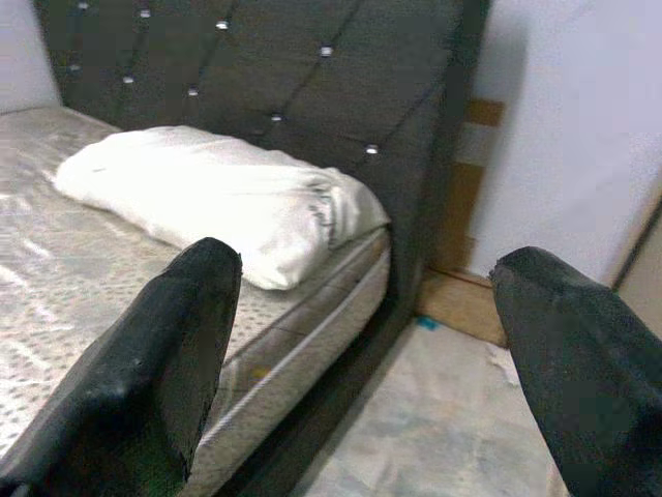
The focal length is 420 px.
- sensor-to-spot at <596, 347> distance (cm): 6.6
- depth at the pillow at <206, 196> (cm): 75.8
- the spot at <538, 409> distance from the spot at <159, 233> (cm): 82.1
